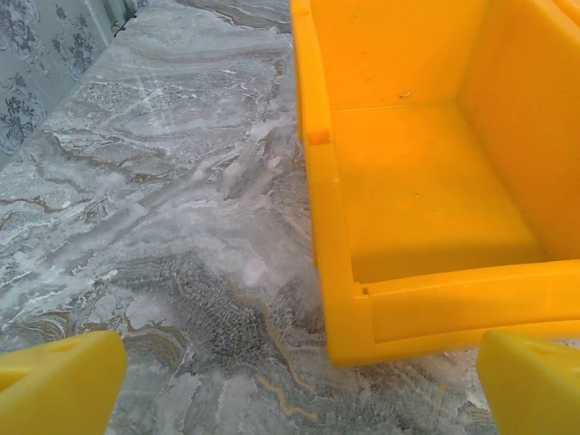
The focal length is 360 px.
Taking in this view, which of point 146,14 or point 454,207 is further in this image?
point 146,14

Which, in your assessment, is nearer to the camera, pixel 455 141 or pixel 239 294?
pixel 239 294

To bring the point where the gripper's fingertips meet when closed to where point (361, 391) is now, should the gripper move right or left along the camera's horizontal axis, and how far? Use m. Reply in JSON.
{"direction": "right", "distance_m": 0.025}

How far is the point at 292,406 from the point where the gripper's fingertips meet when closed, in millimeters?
59

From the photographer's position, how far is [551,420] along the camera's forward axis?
0.07 meters

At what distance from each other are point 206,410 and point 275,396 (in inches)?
1.08

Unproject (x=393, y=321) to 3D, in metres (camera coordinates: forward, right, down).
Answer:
(0.116, 0.033, 0.034)

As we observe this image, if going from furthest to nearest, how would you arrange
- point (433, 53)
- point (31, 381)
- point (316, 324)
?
point (433, 53) → point (316, 324) → point (31, 381)

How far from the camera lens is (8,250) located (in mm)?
190

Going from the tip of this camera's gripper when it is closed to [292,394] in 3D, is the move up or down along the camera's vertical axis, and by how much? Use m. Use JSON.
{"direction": "down", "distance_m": 0.035}

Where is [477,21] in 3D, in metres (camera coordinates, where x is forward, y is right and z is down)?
(0.197, 0.102, -0.110)

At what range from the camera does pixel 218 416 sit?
0.14 meters

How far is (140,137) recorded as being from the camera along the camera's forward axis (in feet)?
0.79

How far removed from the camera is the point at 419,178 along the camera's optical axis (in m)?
0.20

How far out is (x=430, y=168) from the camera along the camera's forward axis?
0.20 m

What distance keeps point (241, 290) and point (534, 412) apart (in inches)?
4.80

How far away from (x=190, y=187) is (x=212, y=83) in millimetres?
108

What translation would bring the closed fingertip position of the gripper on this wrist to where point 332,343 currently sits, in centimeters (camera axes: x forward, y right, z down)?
(2.4, 1.1, 0.6)

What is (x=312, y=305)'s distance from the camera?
16.2cm

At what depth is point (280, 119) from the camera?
245 millimetres

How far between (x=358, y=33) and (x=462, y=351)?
0.17 meters

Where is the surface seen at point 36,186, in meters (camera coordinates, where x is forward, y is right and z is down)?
(0.219, -0.160, -0.020)

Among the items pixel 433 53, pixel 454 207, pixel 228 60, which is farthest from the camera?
pixel 228 60

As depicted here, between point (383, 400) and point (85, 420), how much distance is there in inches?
4.07

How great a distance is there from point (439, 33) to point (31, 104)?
351mm

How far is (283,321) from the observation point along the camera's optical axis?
158mm
